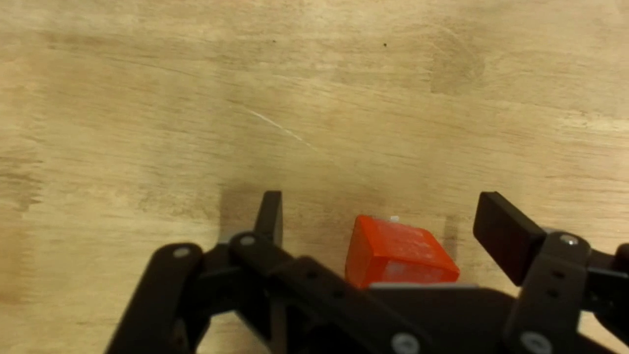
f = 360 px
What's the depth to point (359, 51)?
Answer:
about 7.1 inches
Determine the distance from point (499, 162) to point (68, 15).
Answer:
about 8.8 inches
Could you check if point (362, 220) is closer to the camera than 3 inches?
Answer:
no
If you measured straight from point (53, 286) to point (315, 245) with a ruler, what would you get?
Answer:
about 5.0 inches
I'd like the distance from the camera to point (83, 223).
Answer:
about 6.8 inches
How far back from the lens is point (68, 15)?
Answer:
about 6.5 inches
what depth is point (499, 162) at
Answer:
about 7.6 inches
